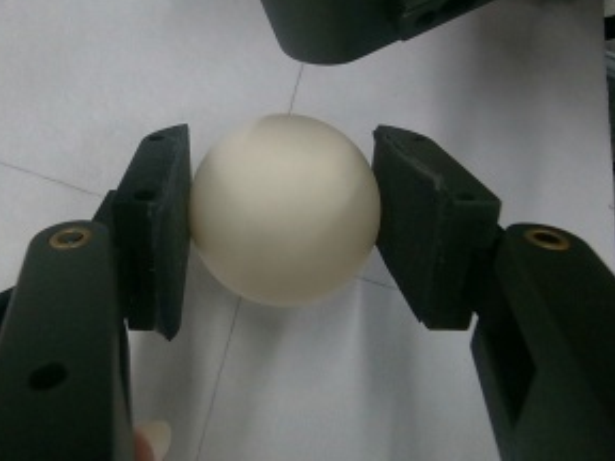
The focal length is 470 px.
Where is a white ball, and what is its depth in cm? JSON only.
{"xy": [285, 199], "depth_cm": 7.6}
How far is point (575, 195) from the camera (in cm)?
14.5
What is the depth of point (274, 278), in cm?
8.0
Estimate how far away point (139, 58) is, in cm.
13.1
